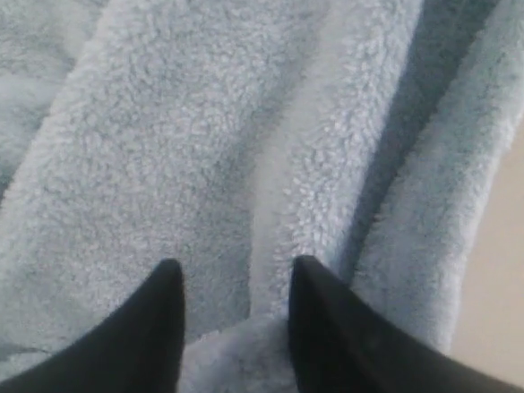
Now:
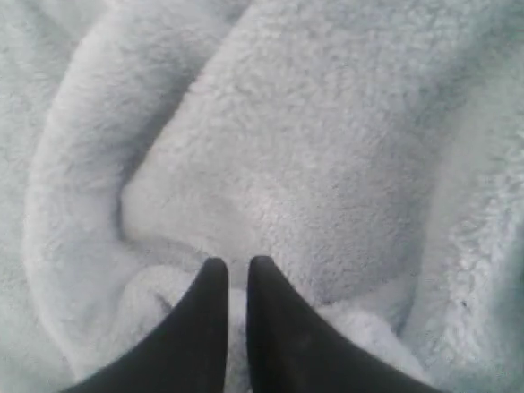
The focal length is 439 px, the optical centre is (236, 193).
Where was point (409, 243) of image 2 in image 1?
[249, 299]
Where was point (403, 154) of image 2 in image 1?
[219, 221]
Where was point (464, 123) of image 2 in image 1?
[256, 187]
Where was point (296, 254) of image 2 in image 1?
hidden
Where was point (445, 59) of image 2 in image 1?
[223, 138]
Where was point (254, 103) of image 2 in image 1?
[67, 199]
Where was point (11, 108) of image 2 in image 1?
out of view
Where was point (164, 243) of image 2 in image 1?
[18, 352]
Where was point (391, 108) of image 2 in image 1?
[195, 184]
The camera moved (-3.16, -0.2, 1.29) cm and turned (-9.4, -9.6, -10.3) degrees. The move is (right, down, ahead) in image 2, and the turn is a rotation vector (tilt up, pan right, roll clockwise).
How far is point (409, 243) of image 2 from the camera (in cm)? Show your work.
Same point in image 1: (249, 299)
Lens distortion: small
With the camera's turn undone = (249, 299) rotated by (9.4, 9.6, 10.3) degrees = (309, 234)
Shift in x = 309 - 409 = -100 px
Pixels from centre = 309 - 236 = 73 px
Depth = (focal length × move right - pixels from centre × move ahead) / shift = (439 × (-3.16) - 73 × 1.29) / (-100) = (-1387.24 - 94.17) / (-100) = -1481.41 / (-100) = 14.8 cm
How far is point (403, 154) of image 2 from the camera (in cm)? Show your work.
Same point in image 1: (219, 221)
Lens distortion: small
With the camera's turn undone = (219, 221) rotated by (9.4, 9.6, 10.3) degrees = (294, 152)
Shift in x = 294 - 403 = -109 px
Pixels from centre = 294 - 236 = 58 px
Depth = (focal length × move right - pixels from centre × move ahead) / shift = (439 × (-3.16) - 58 × 1.29) / (-109) = (-1387.24 - 74.82) / (-109) = -1462.06 / (-109) = 13.4 cm
